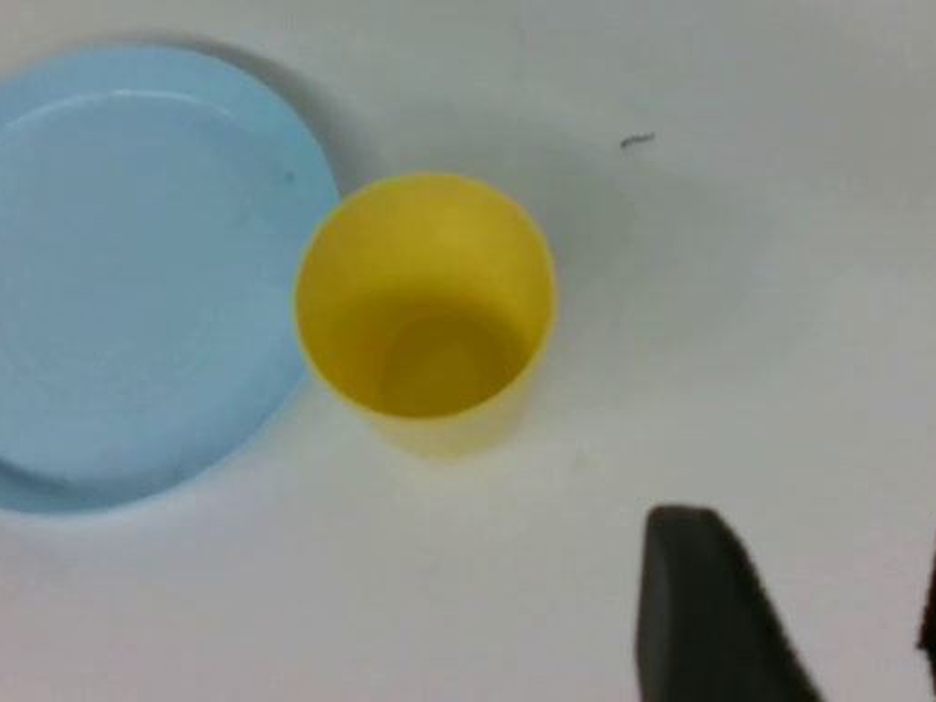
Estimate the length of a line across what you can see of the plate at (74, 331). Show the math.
Physical size ~ 20.1 cm
Edges: (40, 511), (131, 47)
Size in the image = sqrt((131 - 40)**2 + (511 - 47)**2) = 473 px
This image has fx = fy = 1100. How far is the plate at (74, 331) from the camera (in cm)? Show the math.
Distance = focal length * physical size / size in the image = 1100 * 20.1 / 473 = 46.7 cm
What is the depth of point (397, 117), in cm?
47.0
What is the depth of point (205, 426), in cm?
42.0
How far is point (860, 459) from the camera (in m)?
0.388
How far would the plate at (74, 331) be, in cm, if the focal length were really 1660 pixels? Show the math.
Distance = focal length * physical size / size in the image = 1660 * 20.1 / 473 = 70.5 cm
